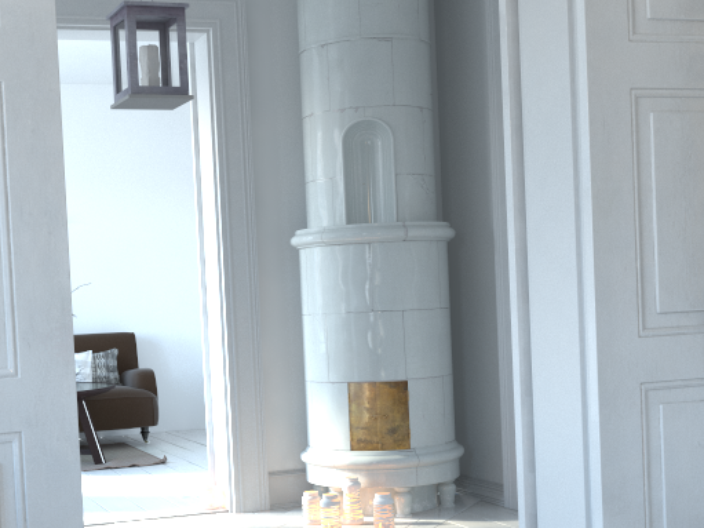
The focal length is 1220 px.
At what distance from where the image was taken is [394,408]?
555cm

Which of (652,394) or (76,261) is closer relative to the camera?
(652,394)

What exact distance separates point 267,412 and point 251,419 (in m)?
0.12

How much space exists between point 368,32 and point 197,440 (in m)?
4.33

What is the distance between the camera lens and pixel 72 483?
251cm

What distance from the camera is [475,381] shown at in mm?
6106

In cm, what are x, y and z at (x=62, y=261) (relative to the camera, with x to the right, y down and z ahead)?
(-61, -1, 252)

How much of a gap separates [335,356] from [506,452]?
0.92m

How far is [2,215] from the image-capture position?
2.46m

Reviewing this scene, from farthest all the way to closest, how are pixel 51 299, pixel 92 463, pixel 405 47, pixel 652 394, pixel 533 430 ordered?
pixel 92 463
pixel 405 47
pixel 533 430
pixel 652 394
pixel 51 299

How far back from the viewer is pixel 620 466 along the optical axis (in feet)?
9.95

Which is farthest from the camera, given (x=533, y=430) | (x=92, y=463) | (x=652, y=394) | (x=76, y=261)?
(x=76, y=261)

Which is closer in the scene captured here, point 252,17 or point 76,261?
point 252,17

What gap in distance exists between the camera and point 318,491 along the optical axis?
19.4 ft

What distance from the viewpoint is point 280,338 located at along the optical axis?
236 inches

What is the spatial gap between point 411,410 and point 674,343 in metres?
2.56

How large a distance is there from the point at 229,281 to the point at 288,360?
50cm

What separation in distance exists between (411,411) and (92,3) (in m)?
2.38

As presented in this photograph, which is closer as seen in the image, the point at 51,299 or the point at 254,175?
the point at 51,299

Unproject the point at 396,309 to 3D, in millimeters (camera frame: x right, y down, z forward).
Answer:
(197, 207, 5563)

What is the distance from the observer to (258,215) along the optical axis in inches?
236

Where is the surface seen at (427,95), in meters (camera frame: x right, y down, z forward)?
(0.35, -0.78, 5.82)

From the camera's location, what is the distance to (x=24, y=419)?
8.07ft
